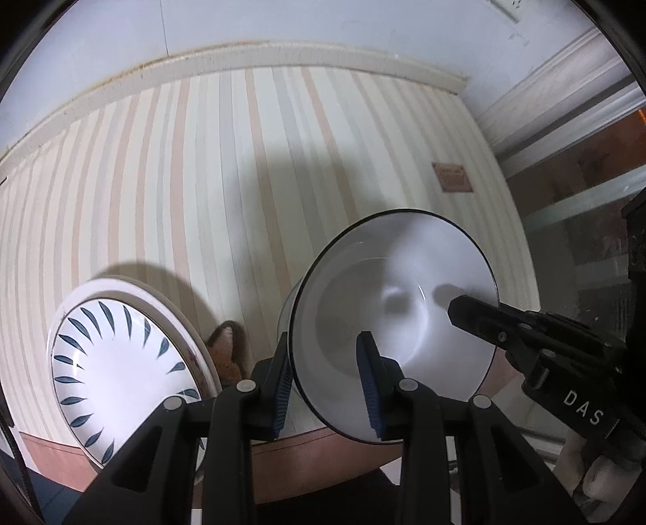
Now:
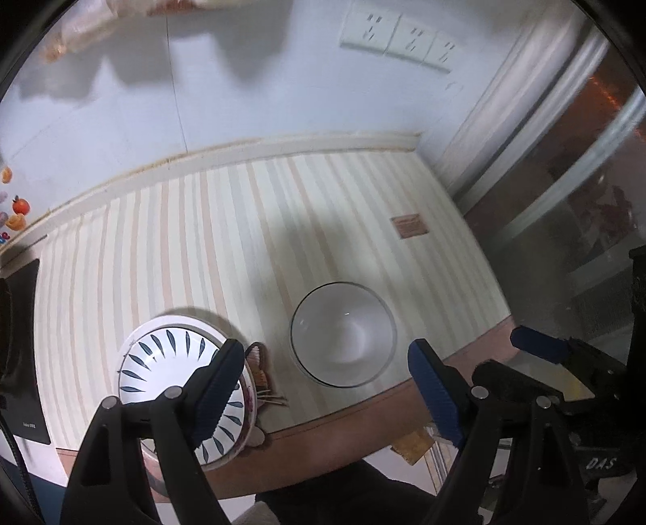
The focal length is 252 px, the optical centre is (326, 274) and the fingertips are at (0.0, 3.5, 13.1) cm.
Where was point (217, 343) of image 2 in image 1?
[165, 327]
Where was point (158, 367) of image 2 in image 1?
[95, 352]
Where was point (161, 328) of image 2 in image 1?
[94, 298]
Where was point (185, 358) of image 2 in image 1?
[127, 342]
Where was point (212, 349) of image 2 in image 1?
[159, 337]
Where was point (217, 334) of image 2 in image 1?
[166, 311]
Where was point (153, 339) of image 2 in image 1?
[86, 313]
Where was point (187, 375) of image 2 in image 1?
[131, 368]
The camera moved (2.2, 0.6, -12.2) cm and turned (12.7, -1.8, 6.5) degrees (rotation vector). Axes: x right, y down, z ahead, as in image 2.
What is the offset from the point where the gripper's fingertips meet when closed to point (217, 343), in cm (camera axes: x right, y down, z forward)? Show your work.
Same point in image 1: (165, 327)
Lens distortion: significant, but it mostly cancels in the depth
Without the rotation = (165, 327) rotated by (-12.7, 1.8, -6.5) degrees = (174, 407)
Parallax in y = 407 - 343 = 64 px
Pixels from centre = 407 - 274 = 133 px
Depth = (focal length * move down - pixels from centre * move ahead) / parallax = (252 * 0.6 - 133 * (-12.2)) / 64 = (151.2 - (-1622.6)) / 64 = 1773.8 / 64 = 27.7 cm
Right of the camera ≈ -13.4 cm
Down from the camera ≈ 8.3 cm
Offset = (right, down, depth) - fingertips = (-13.4, 8.3, 27.7) - (0.0, 3.5, 13.1) = (-13.4, 4.8, 14.6) cm
If I closed now, would that point be between the fingertips? no
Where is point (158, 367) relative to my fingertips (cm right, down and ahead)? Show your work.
Same point in image 1: (95, 352)
Lens distortion: too large to triangulate
Depth ≈ 25.4 cm
Right of the camera ≈ -21.8 cm
Down from the camera ≈ 12.0 cm
Offset = (right, down, depth) - fingertips = (-21.8, 12.0, 25.4) - (0.0, 3.5, 13.1) = (-21.8, 8.5, 12.3) cm
If I closed now, would that point be between the fingertips? no
